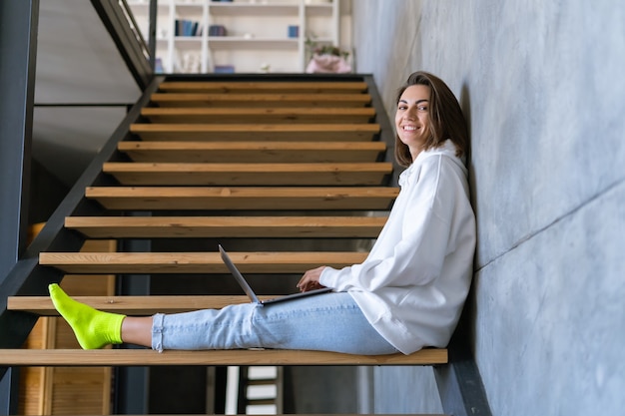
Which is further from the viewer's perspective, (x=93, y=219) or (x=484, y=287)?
(x=93, y=219)

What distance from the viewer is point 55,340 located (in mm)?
4637

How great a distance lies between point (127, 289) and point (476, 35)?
11.2 ft

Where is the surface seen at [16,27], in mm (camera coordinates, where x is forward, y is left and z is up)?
(2539, 1035, 632)

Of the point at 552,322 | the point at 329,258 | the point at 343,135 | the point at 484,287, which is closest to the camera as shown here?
the point at 552,322

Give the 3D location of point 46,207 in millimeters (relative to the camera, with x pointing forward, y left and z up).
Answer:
(5641, 2067, 8)

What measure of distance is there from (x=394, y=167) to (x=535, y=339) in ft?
6.26

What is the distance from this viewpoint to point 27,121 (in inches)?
97.0

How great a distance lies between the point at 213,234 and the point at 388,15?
1865 mm

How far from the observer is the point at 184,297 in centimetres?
209

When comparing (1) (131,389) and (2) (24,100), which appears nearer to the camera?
(2) (24,100)

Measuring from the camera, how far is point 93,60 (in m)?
3.87

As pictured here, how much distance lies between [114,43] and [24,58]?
1.27 metres

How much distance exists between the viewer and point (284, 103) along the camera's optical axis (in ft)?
13.6

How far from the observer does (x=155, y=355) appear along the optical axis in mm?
1726

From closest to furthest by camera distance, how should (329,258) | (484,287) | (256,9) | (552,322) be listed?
(552,322), (484,287), (329,258), (256,9)

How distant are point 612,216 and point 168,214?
224 inches

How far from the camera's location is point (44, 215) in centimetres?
564

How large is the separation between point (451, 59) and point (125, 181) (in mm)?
1775

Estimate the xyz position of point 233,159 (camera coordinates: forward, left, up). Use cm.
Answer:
(349, 38, 23)

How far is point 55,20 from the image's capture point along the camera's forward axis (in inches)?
134

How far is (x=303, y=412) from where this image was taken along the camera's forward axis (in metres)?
6.70
